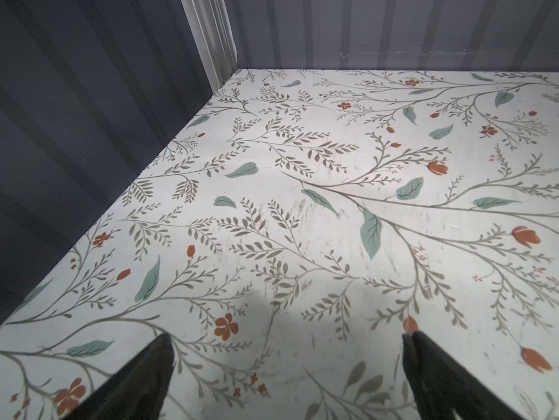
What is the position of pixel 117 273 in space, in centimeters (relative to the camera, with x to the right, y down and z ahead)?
(-12.0, 4.5, 18.3)

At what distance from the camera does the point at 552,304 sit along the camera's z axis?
12.4 cm

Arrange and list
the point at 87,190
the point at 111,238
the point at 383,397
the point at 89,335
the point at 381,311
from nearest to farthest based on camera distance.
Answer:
the point at 383,397
the point at 381,311
the point at 89,335
the point at 111,238
the point at 87,190

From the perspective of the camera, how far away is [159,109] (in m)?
0.34

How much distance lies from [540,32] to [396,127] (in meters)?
0.23

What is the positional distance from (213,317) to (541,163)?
10.84 inches

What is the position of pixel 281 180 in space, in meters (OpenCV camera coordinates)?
(0.002, -0.025, 0.216)

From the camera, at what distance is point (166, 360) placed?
0.299 ft

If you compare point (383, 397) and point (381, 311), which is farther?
point (381, 311)

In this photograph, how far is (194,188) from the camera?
228 millimetres

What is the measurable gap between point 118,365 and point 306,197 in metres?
0.16

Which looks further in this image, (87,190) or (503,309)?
(87,190)

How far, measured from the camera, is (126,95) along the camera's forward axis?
0.29 m

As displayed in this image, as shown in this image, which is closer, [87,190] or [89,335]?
[89,335]

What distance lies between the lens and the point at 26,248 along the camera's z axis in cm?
22.8

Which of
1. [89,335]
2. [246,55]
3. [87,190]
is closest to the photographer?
[89,335]

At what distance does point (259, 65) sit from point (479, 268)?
1.392ft

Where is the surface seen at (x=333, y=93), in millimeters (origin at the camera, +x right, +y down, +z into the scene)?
(69, -138, 297)

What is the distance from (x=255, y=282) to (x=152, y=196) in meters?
0.14

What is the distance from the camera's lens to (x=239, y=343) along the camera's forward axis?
13.9 centimetres

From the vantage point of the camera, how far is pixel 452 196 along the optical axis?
17.7 cm

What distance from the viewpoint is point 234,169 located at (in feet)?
0.78

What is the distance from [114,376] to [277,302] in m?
0.09
